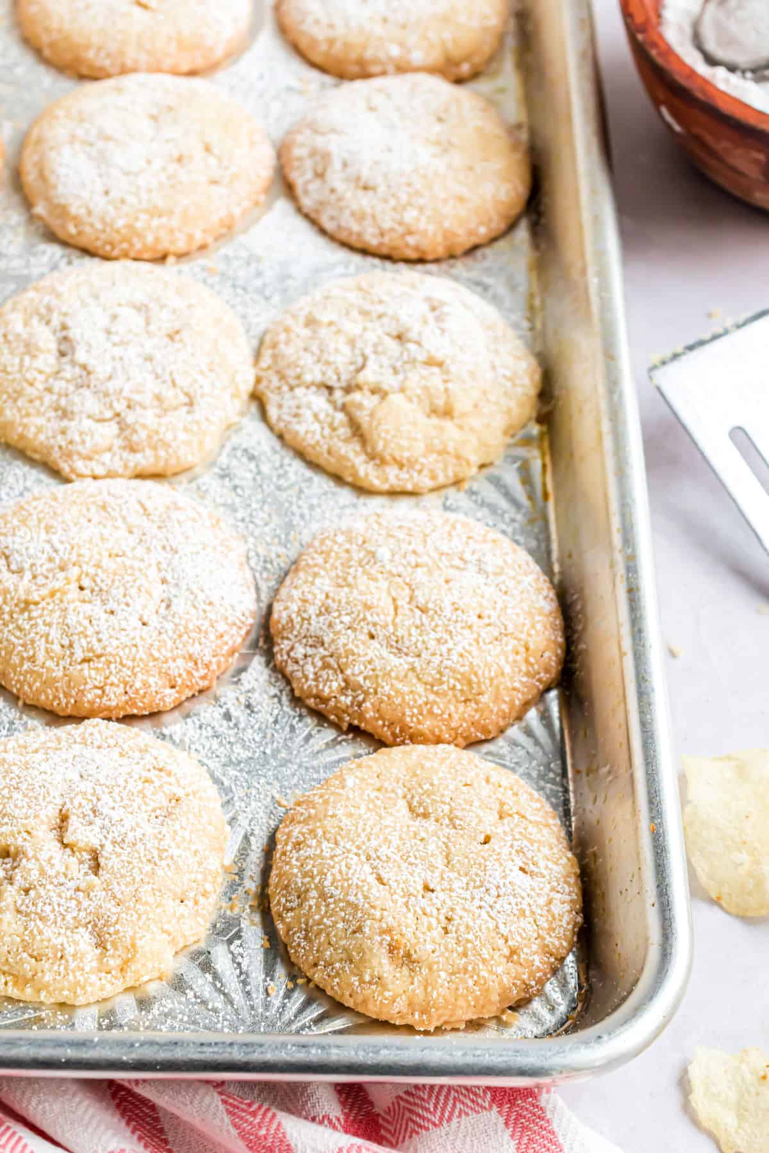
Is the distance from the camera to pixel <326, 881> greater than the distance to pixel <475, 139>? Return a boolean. false
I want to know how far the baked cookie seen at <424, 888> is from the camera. Its depth is about 382 millimeters.
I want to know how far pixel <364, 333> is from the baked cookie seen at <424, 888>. approx 156 millimeters
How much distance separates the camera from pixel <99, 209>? Somewhere near 476 millimeters.
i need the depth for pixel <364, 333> Its depth is about 461 millimeters.
